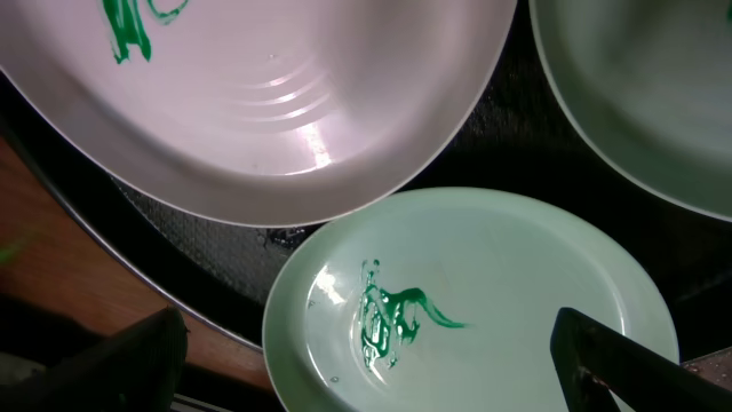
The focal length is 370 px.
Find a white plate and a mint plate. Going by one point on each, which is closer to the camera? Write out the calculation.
White plate: pixel (264, 104), depth ≈ 15.4 cm
Mint plate: pixel (482, 286), depth ≈ 17.6 cm
Depths: 15.4 < 17.6
Answer: white plate
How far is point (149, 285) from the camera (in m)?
0.206
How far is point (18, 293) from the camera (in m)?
0.262
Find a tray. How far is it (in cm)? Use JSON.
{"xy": [172, 223], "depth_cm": 20.1}
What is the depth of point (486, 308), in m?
0.181
